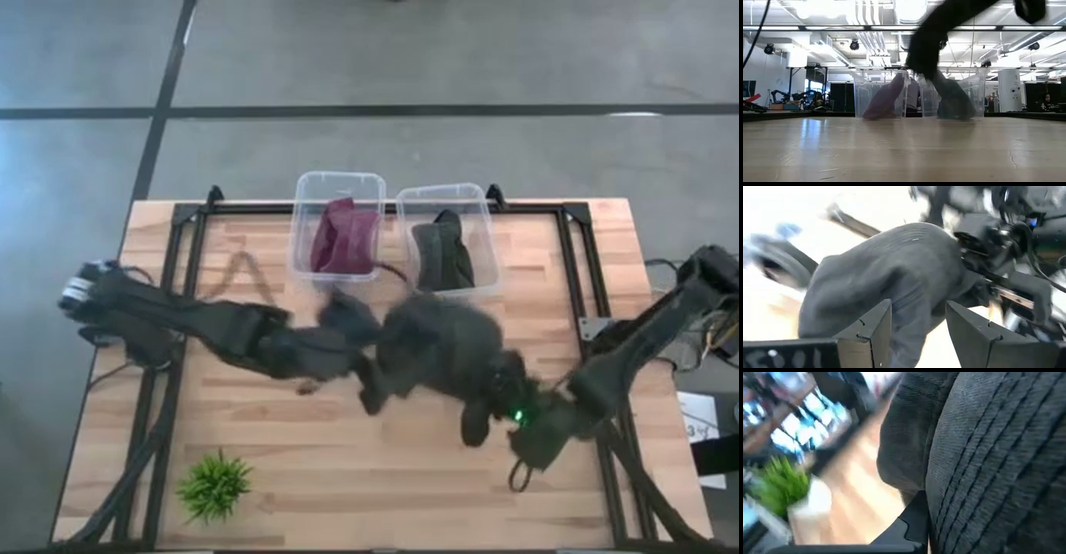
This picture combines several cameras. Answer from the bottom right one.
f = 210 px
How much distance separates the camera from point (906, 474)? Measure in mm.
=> 123 mm.
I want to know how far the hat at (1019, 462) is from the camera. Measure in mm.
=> Close to 53 mm.
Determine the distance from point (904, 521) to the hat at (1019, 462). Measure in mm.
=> Looks like 41 mm.
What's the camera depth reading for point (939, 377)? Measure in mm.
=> Roughly 104 mm.
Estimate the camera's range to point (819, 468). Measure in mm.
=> Depth: 644 mm.
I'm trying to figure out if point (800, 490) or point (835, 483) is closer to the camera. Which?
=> The closer one is point (800, 490).
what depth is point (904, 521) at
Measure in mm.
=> Around 72 mm.
